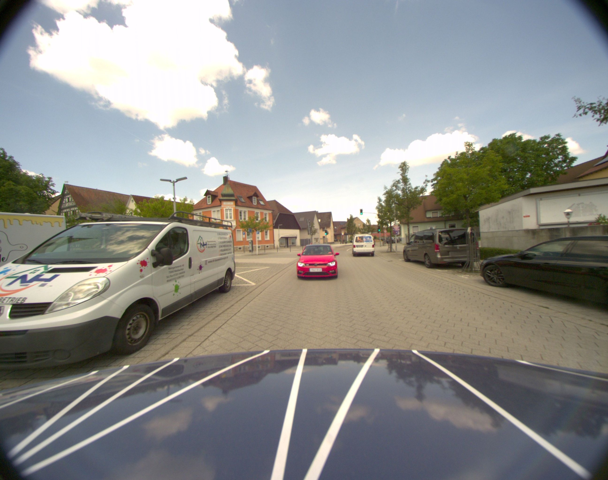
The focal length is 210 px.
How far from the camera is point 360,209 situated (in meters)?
35.1

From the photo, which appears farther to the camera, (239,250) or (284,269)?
(239,250)

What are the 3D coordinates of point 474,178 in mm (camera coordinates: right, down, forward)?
(6102, -2324, 7708)

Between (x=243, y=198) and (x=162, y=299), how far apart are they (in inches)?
1433

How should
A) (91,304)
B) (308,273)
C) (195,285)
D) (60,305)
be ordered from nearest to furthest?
1. (60,305)
2. (91,304)
3. (195,285)
4. (308,273)

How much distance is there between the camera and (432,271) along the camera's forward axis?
10233mm

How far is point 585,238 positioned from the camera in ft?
26.1

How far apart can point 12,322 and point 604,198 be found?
17.0 meters

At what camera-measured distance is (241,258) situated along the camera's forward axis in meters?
22.2

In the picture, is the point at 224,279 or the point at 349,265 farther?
the point at 349,265

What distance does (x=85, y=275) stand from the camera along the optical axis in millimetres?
2754

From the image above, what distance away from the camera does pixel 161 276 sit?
3.36m

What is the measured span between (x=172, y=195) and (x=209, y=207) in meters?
24.2

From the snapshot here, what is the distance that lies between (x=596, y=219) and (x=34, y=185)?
47652mm

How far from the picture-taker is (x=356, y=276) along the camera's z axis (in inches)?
386

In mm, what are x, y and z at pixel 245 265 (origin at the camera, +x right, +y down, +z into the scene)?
(-4057, 1573, 14588)

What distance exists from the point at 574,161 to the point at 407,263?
110 feet

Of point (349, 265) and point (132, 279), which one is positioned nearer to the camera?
point (132, 279)

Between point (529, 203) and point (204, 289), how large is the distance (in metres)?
14.5

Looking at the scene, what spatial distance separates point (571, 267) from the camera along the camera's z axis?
173 inches

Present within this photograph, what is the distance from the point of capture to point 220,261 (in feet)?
19.6

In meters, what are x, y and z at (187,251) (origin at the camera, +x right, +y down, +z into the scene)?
(-2.45, 0.20, 4.44)

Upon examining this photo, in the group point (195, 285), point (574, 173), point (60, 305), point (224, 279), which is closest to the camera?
point (60, 305)
